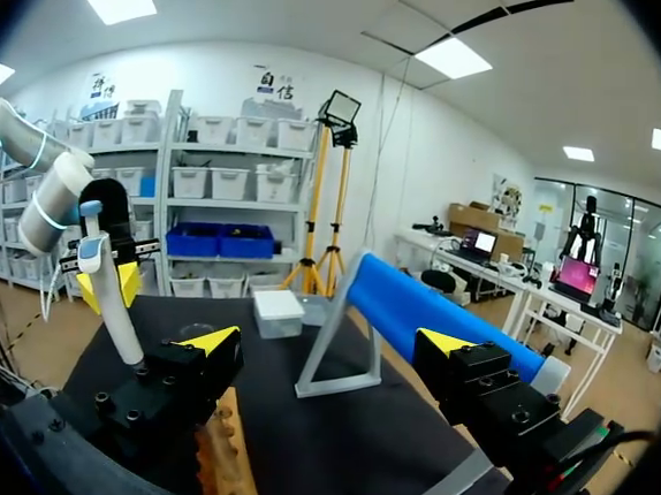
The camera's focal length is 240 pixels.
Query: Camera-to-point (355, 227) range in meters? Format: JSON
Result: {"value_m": 2.62}
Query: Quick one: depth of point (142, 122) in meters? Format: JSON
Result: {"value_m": 1.28}
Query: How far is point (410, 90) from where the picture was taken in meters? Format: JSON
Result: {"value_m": 2.47}
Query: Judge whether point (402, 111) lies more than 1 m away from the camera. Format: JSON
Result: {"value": true}
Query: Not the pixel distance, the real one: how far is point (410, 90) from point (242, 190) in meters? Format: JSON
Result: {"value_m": 2.40}
